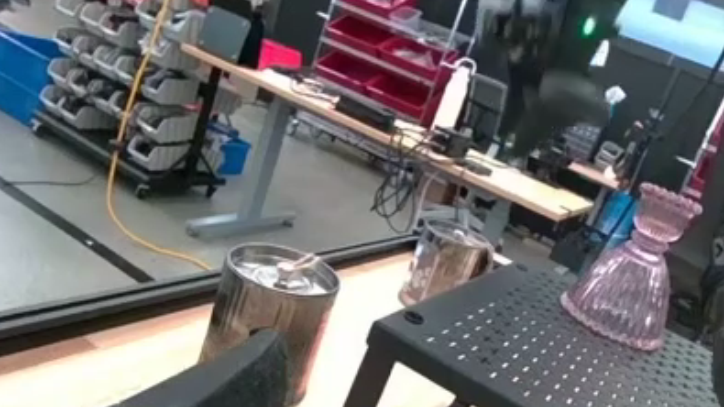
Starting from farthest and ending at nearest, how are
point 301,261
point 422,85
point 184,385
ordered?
1. point 422,85
2. point 301,261
3. point 184,385

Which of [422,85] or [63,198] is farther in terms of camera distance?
[422,85]

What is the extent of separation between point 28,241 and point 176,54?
1206mm

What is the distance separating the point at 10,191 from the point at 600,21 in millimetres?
3045

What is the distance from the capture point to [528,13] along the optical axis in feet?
1.608

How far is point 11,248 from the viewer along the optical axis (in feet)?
8.109

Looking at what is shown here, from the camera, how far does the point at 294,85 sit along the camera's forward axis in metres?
2.922

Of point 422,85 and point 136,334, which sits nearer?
point 136,334

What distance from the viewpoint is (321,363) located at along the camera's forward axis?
1.540 ft

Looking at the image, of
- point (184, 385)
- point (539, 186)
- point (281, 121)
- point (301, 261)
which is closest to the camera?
point (184, 385)

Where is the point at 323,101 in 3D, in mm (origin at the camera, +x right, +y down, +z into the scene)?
(-161, -455, 2797)

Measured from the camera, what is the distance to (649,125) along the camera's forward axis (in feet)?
15.481

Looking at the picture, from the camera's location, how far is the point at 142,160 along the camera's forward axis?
3390 millimetres

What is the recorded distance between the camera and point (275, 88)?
2.786m

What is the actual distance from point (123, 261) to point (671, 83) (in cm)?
421.0

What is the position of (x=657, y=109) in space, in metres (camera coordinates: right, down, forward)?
(2.435, -0.793, 4.682)

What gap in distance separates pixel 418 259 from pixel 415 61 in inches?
138.53

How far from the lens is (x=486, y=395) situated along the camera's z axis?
8.96 inches

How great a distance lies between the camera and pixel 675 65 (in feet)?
15.081

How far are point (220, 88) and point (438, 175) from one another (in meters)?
1.577

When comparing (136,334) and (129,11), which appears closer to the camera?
(136,334)

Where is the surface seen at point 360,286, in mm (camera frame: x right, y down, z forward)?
(0, 92, 655)

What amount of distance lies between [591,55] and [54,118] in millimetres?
3708
